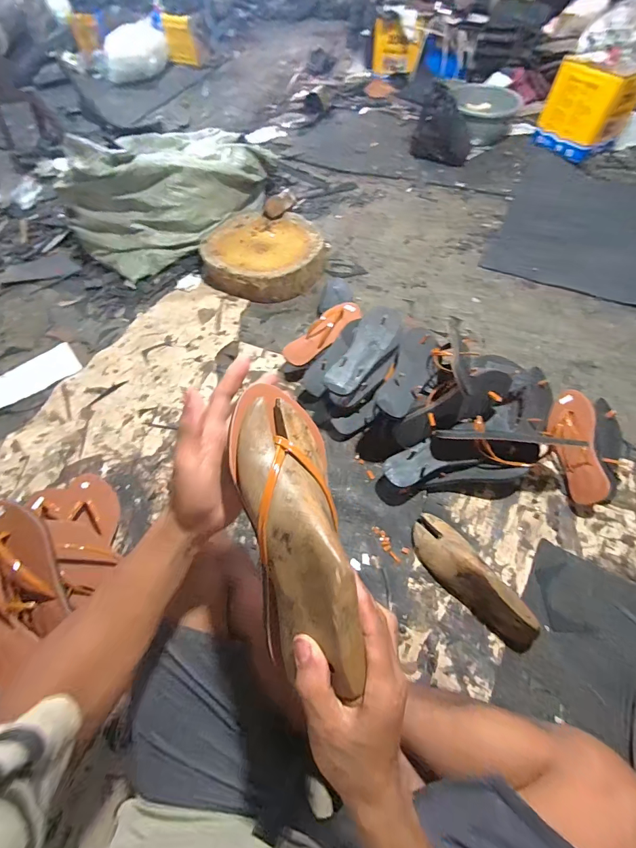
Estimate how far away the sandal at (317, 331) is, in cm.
92.7
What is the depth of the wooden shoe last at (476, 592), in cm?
63.4
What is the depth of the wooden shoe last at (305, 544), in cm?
31.5
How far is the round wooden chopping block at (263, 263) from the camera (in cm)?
116.9
